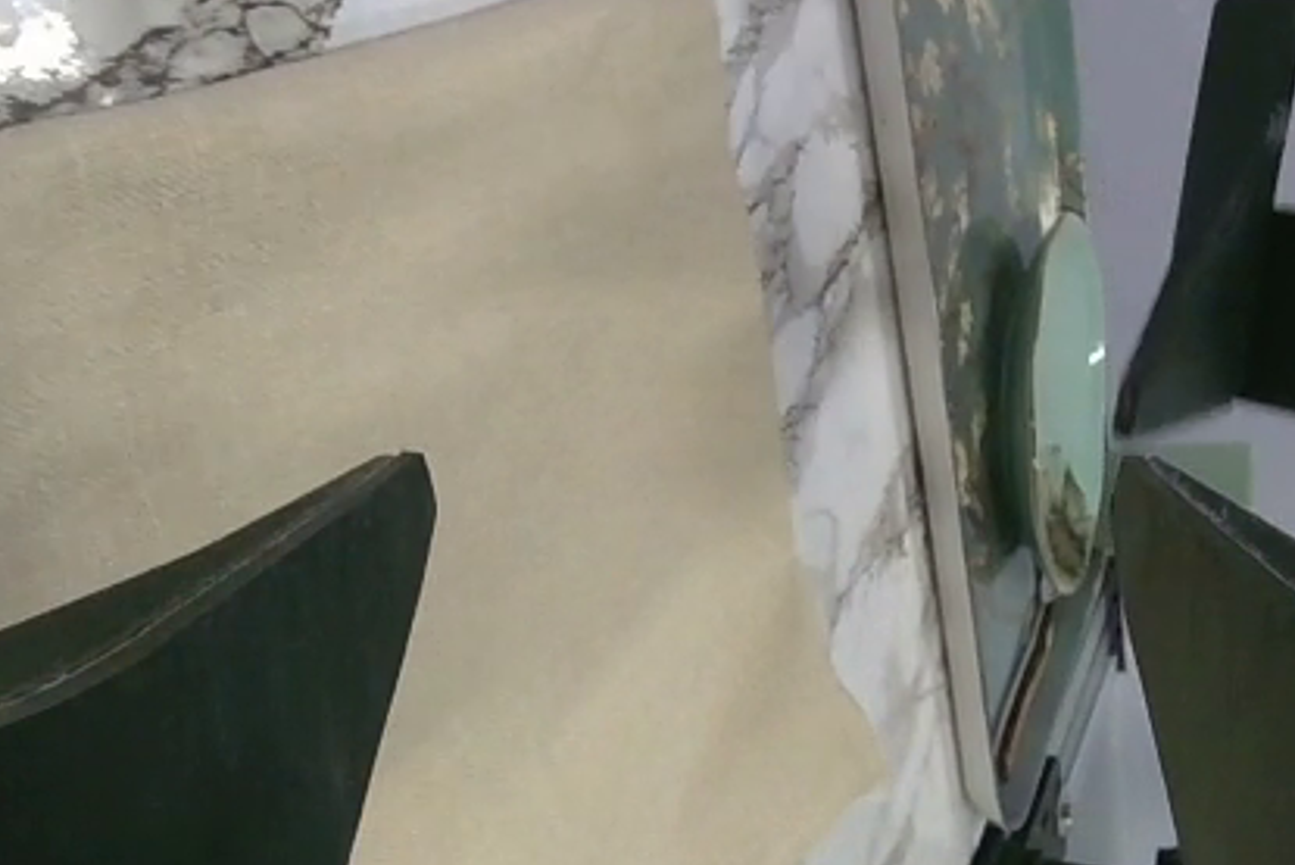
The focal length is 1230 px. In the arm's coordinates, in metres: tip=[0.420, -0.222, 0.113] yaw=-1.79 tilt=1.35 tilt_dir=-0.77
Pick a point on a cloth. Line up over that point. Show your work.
Cloth: pixel (107, 332)
Spot straight below the gripper: (211, 481)
Offset right in the image ≈ -0.019 m
Offset up in the image ≈ 0.021 m
Image right, in the arm's axes = (cos(yaw), sin(yaw)) = (cos(-1.79), sin(-1.79)) = (-0.217, -0.976)
Image up, in the arm's axes = (-sin(yaw), cos(yaw)) = (0.976, -0.217)
Move = offset right × image right + offset up × image up = -0.019 × (-0.217, -0.976) + 0.021 × (0.976, -0.217) = (0.025, 0.014) m
Goal = tip + move = (0.420, -0.222) + (0.025, 0.014) = (0.445, -0.208) m
Distance to move = √(0.025² + 0.014²) = 0.029 m
Lined up before moving (within 0.02 m)? 0.029 ≥ 0.02, so no
